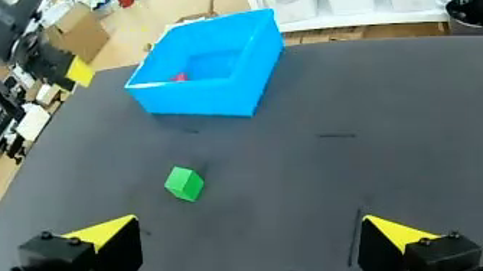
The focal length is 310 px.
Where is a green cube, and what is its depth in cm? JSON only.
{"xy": [186, 183], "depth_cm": 34.3}
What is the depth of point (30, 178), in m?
0.56
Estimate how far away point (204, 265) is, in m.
0.29
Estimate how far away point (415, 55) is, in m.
0.37
